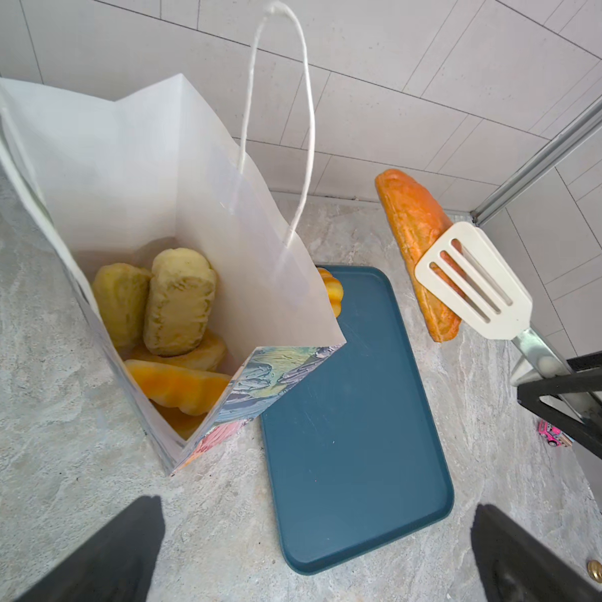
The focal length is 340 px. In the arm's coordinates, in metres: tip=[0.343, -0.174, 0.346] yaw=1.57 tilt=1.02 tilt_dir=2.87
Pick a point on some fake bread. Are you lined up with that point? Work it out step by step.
Fake bread: at (413, 223)
Going straight down, the gripper lands at: (189, 516)
Offset right in the picture ≈ 0.109 m
Offset up in the picture ≈ 0.189 m
Picture right, in the arm's axes = (cos(yaw), sin(yaw)) = (cos(1.57), sin(1.57)) = (0.001, 1.000)
Picture up, in the arm's axes = (-sin(yaw), cos(yaw)) = (-1.000, 0.001)
Move = offset right × picture right + offset up × picture up = 0.109 × (0.001, 1.000) + 0.189 × (-1.000, 0.001) = (-0.189, 0.109) m
New position = tip + move = (0.343, -0.174) + (-0.189, 0.109) = (0.154, -0.065) m
Distance to move = √((-0.189)² + 0.109²) = 0.218 m
Lined up (within 0.02 m)? 0.218 ≥ 0.02, so no
